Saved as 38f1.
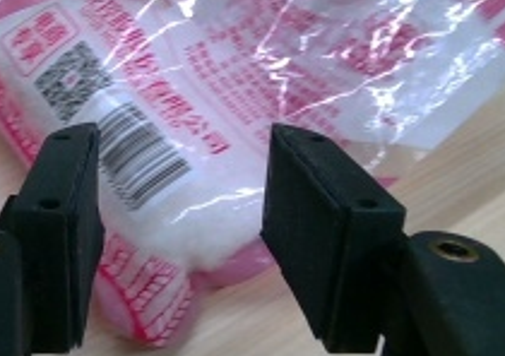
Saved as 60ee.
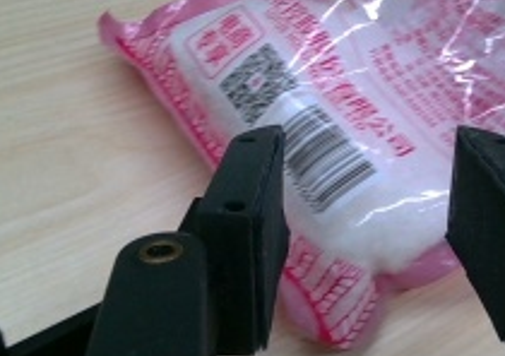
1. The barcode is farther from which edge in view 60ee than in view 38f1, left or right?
left
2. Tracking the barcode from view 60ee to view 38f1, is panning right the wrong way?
yes
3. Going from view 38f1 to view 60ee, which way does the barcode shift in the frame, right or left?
right
